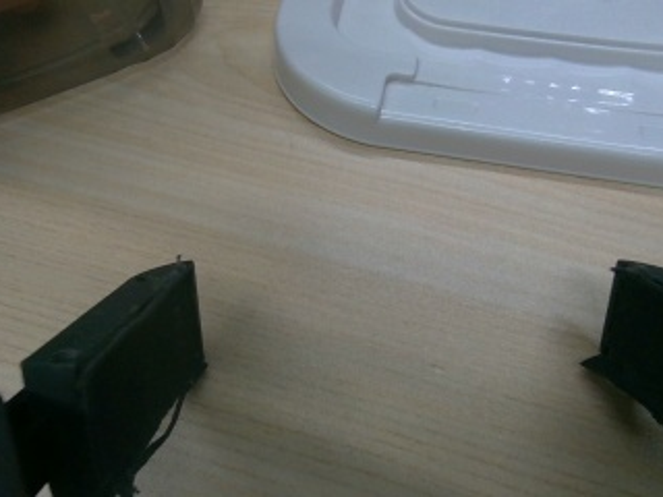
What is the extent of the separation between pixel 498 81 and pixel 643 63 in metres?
0.042

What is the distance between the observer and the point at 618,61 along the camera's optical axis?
12.4cm

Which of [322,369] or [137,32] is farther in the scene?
[137,32]

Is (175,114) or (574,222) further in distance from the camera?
(175,114)

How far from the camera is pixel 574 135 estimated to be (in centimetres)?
11.1

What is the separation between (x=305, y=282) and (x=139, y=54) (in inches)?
3.88

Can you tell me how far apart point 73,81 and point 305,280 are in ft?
0.337

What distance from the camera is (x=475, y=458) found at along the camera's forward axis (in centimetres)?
8.8

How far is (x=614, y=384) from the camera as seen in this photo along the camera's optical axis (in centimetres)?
9.1

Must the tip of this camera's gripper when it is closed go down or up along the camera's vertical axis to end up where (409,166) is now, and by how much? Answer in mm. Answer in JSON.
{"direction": "up", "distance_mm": 29}

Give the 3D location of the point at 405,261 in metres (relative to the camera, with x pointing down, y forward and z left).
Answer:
(0.003, 0.109, -0.018)

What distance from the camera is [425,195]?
0.118 metres

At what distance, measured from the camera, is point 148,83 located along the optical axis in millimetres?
144

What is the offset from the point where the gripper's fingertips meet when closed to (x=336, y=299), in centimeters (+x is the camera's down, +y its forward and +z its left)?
(0.5, -0.6, 1.5)

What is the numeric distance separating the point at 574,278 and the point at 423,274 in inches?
1.42

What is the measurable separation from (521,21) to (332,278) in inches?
3.75

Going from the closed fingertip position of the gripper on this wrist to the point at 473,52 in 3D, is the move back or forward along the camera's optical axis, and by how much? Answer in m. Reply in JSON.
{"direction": "forward", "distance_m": 0.020}

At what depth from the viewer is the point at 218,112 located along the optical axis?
137 mm

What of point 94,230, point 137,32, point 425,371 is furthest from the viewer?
point 137,32

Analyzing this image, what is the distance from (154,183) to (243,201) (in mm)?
26

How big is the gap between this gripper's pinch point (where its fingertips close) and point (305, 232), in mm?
25

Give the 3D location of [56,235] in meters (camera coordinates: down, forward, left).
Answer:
(-0.003, 0.120, 0.070)

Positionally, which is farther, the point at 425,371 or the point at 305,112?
the point at 305,112

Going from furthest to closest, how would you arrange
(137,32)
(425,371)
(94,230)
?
(137,32), (94,230), (425,371)

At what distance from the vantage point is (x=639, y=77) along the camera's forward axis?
12.3 centimetres

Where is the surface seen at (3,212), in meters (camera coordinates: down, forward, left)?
(-0.010, 0.125, 0.087)

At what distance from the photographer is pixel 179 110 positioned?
138 millimetres
